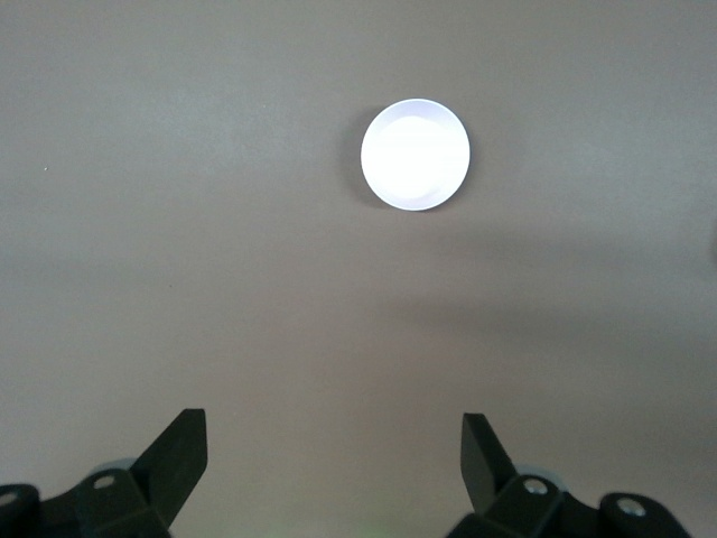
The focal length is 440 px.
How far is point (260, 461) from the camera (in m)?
0.610
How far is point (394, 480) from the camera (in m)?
0.609
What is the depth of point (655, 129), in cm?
50.5
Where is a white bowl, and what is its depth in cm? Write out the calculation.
Pixel: (417, 148)
Edges: (376, 193), (454, 116)
Apparent size = sqrt((454 - 376)^2 + (193 - 116)^2) = 110 px
True size: about 12.1 cm
Depth = focal length * true size / apparent size = 440 * 12.1 / 110 = 48.4 cm
